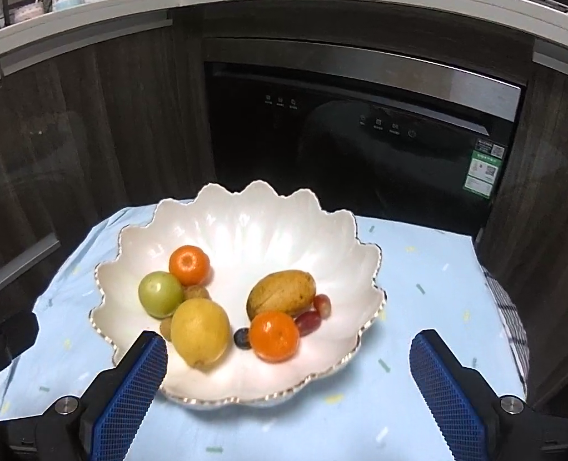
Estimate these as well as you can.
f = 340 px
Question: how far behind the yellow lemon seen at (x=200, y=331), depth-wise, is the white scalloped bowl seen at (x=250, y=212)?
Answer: about 15.0 centimeters

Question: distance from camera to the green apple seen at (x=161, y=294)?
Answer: about 32.0 centimeters

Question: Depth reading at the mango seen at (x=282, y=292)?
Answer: about 32.6 centimeters

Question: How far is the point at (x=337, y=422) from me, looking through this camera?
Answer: about 25.8 centimeters

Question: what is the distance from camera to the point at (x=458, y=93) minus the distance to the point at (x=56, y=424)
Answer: about 33.5 centimeters

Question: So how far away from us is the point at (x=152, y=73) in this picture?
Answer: about 60.2 centimeters

